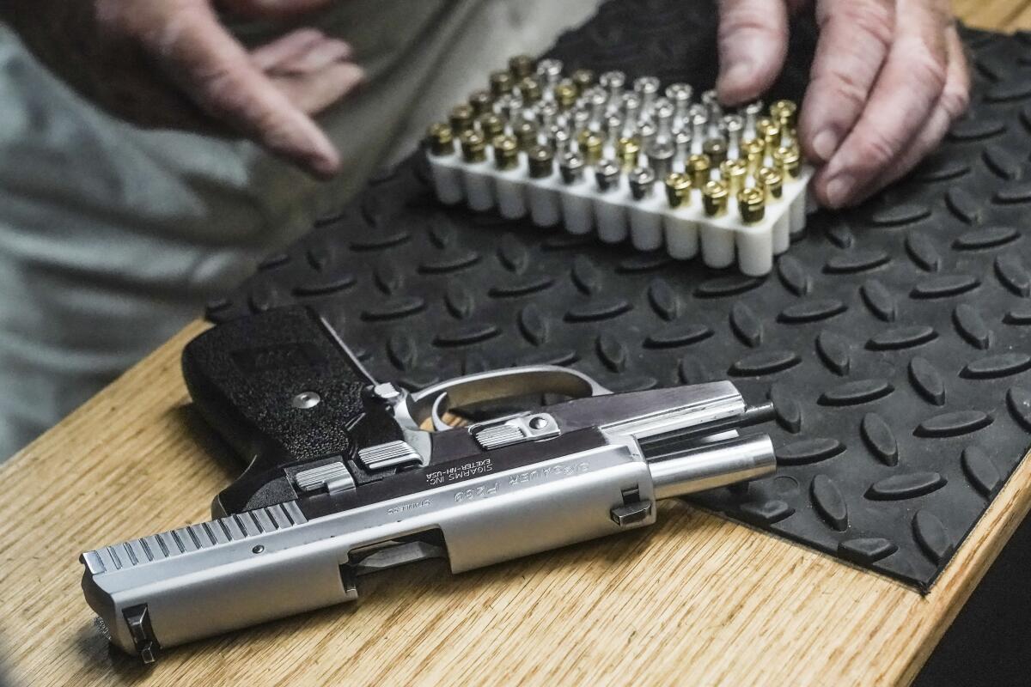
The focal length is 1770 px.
Next: overall length of the white plastic ammo tray. A rough figure will do.
Answer: About 5 inches, I think.
The trigger guard, length end to end? A rough figure will do.
Answer: I'd put the trigger guard at 2 inches.
Give the true size of the pistol along its longest axis. A rough figure will do.
Answer: Somewhere around 7 inches.
Would the pistol grip at [279, 397] go between two walls 3 inches apart? (yes/no)
Answer: Yes.
Quick one: is the white plastic ammo tray under 1 inch wide? (yes/no)
Answer: No.
